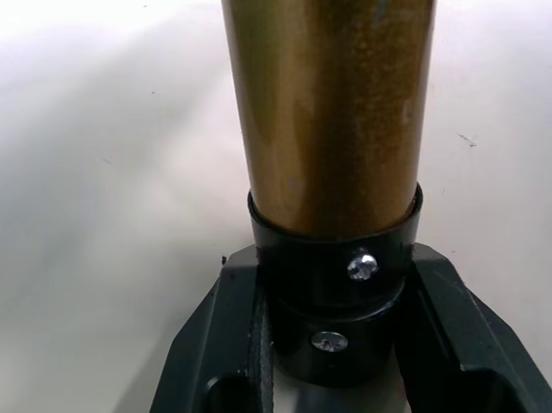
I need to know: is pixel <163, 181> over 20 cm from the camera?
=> nope
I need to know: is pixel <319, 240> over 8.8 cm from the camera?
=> nope
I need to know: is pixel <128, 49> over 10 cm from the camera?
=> yep
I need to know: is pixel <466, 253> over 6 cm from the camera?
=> yep
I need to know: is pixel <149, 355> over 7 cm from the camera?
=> yep
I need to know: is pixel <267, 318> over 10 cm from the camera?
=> nope
